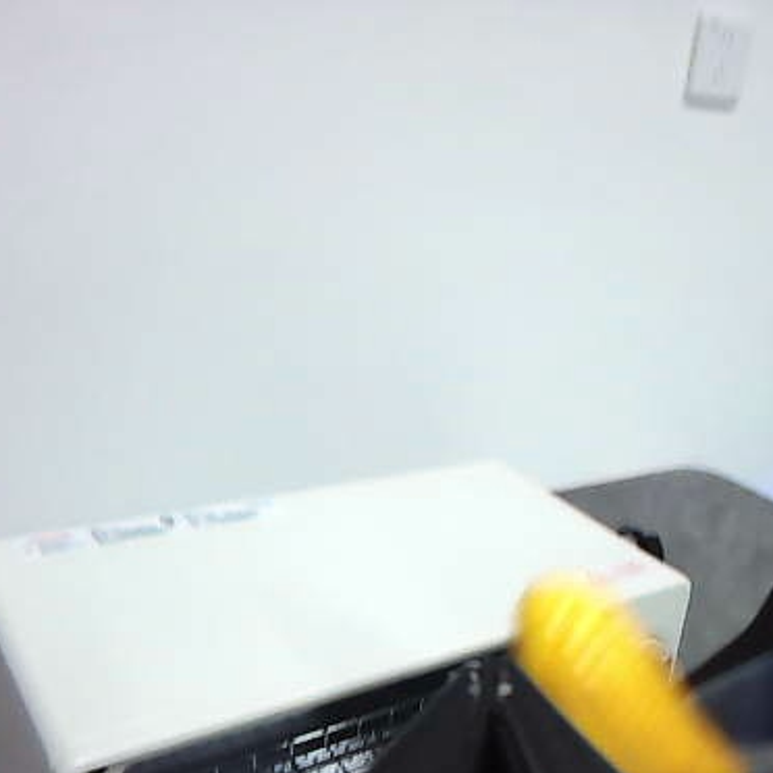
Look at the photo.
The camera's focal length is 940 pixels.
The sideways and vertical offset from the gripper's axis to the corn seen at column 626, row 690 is 3.7 cm right and 6.9 cm down.
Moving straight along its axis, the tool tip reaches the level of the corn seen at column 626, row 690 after 12.0 cm.
